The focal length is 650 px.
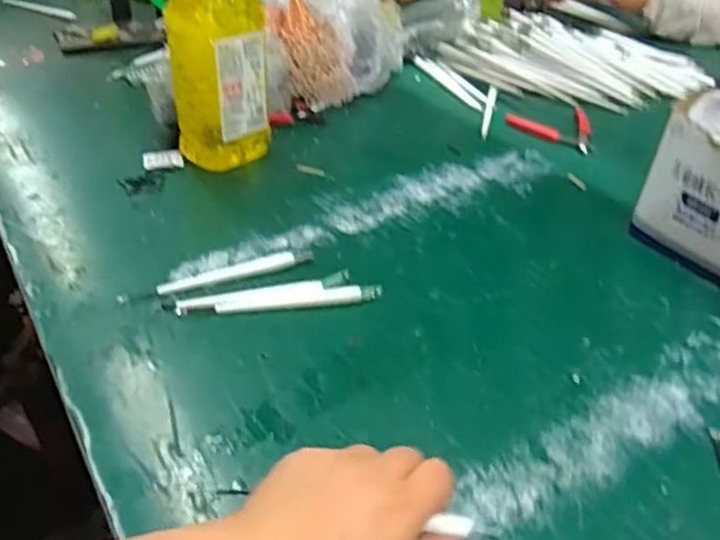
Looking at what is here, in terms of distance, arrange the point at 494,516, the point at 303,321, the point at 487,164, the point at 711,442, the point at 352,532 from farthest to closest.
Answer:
the point at 487,164, the point at 303,321, the point at 711,442, the point at 494,516, the point at 352,532

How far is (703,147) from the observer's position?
0.509 meters

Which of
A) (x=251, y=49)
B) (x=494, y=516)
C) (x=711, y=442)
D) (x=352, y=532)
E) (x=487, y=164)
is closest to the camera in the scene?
(x=352, y=532)

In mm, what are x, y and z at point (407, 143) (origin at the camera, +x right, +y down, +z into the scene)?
(55, -148, 759)

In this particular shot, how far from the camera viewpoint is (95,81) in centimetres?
87.9

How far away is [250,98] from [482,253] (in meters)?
0.284

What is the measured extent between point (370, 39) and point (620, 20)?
57.6 cm

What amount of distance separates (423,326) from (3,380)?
0.811 meters

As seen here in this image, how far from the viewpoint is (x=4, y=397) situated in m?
1.053

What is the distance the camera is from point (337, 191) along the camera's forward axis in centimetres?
66.4

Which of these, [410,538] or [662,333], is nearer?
[410,538]

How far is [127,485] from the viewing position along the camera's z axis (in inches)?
14.71

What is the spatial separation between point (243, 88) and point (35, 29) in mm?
576

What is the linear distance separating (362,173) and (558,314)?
0.887 feet

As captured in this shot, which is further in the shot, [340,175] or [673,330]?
[340,175]

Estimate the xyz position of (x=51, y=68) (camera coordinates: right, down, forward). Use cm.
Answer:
(-43.9, -28.7, 93.0)

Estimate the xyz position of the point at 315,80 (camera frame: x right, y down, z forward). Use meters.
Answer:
(-0.055, -0.232, 0.795)

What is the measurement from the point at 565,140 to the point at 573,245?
23.0 centimetres

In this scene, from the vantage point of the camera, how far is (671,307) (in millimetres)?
531

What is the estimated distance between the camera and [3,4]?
1.104m

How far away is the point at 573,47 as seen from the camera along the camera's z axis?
0.947 metres

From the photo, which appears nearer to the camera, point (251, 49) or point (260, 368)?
point (260, 368)

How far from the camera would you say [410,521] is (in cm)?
31.0
